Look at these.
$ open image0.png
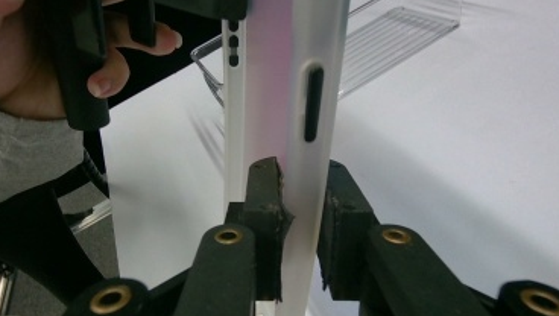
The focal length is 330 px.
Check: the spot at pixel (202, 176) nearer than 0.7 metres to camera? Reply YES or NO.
YES
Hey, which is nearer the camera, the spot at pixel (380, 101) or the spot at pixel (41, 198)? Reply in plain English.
The nearer to the camera, of the spot at pixel (380, 101) and the spot at pixel (41, 198), is the spot at pixel (380, 101).
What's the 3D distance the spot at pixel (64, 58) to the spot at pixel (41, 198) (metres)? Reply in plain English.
The Euclidean distance from the spot at pixel (64, 58) to the spot at pixel (41, 198) measures 0.285 metres.
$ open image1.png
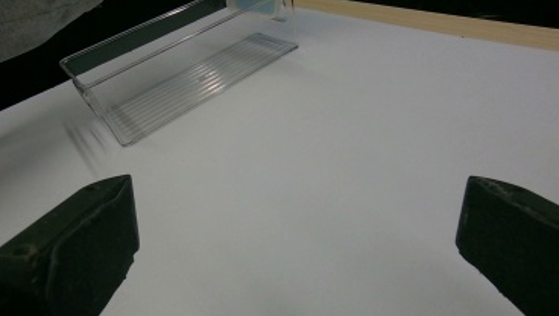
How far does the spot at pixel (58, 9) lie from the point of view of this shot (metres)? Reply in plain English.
From the viewpoint of this photo, the spot at pixel (58, 9) is 0.340 metres away.
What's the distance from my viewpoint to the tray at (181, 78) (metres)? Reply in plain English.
Looking through the camera, the tray at (181, 78) is about 0.418 metres away.
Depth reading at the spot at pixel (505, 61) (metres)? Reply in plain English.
The spot at pixel (505, 61) is at a depth of 0.322 metres.
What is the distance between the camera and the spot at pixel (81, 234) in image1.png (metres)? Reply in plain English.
Looking through the camera, the spot at pixel (81, 234) in image1.png is about 0.062 metres away.
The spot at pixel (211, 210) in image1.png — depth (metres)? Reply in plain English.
The camera is separated from the spot at pixel (211, 210) in image1.png by 0.247 metres.
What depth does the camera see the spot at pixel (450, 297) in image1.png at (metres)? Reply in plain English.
The spot at pixel (450, 297) in image1.png is at a depth of 0.174 metres.
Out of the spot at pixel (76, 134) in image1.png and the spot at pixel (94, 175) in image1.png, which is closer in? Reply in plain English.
When the spot at pixel (76, 134) in image1.png and the spot at pixel (94, 175) in image1.png are compared by distance to the camera, the closer is the spot at pixel (94, 175) in image1.png.
